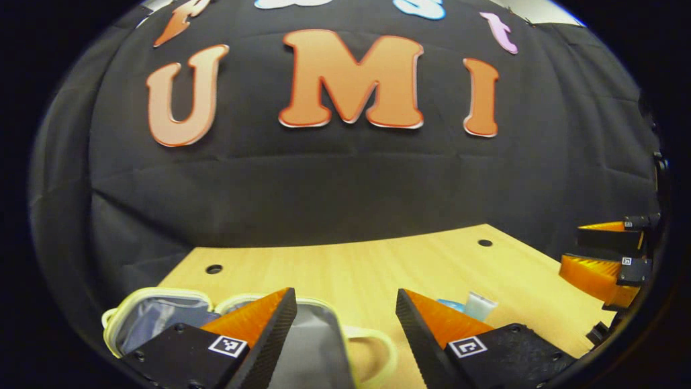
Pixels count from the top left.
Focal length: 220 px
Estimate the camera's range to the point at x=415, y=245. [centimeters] Estimated at 66.2 cm.
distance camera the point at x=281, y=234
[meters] I'd estimate 0.624 m.
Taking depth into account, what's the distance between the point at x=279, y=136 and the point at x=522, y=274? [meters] It comes to 0.810 m.
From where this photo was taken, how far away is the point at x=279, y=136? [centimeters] Around 50.6 cm.
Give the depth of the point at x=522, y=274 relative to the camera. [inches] The depth is 16.8 in.
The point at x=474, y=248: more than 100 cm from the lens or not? No.
